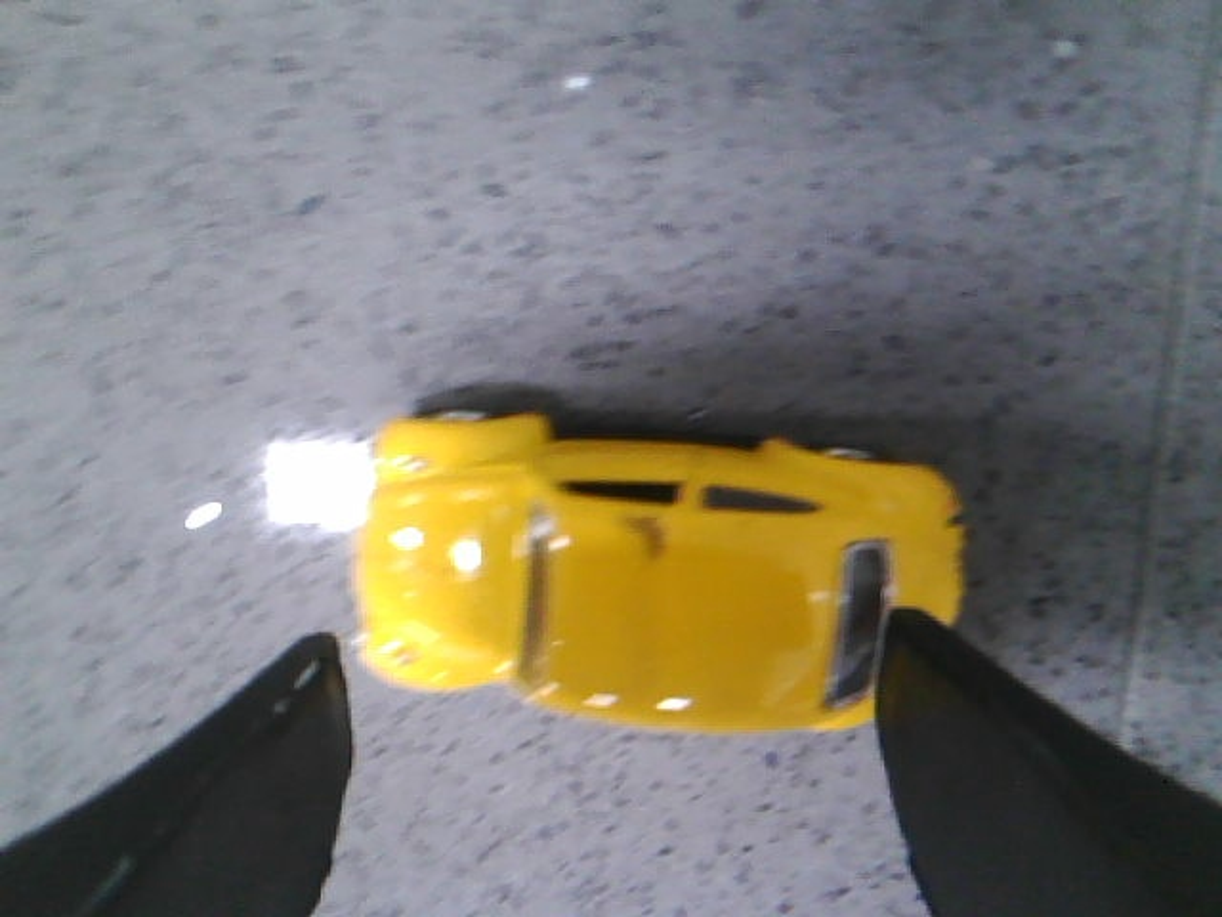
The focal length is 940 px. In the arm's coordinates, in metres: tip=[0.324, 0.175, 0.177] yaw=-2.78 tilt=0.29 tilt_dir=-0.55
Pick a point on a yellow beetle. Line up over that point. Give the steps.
Yellow beetle: pixel (642, 583)
Spot straight below the gripper: (657, 627)
Offset right in the picture: about -0.002 m
Offset up in the picture: about 0.007 m
Picture right, in the arm's axes = (cos(yaw), sin(yaw)) = (cos(-2.78), sin(-2.78)) = (-0.935, -0.354)
Picture up, in the arm's axes = (-sin(yaw), cos(yaw)) = (0.354, -0.935)
Move = offset right * picture right + offset up * picture up = -0.002 * (-0.935, -0.354) + 0.007 * (0.354, -0.935) = (0.004, -0.006) m
New position = tip + move = (0.324, 0.175) + (0.004, -0.006) = (0.328, 0.169) m
Length of the move = sqrt(0.004^2 + (-0.006)^2) = 0.007 m
Already lined up (within 0.02 m)? 0.007 < 0.02, so yes
